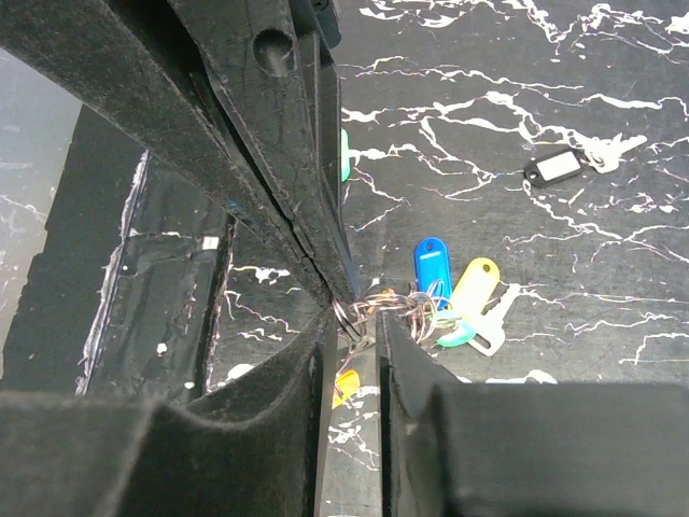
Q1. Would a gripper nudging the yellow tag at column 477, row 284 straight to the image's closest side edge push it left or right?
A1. right

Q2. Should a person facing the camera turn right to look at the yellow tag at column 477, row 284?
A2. no

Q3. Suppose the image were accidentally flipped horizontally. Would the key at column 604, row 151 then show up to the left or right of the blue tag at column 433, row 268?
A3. left

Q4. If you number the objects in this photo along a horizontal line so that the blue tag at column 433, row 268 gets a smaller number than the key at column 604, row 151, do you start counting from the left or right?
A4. left

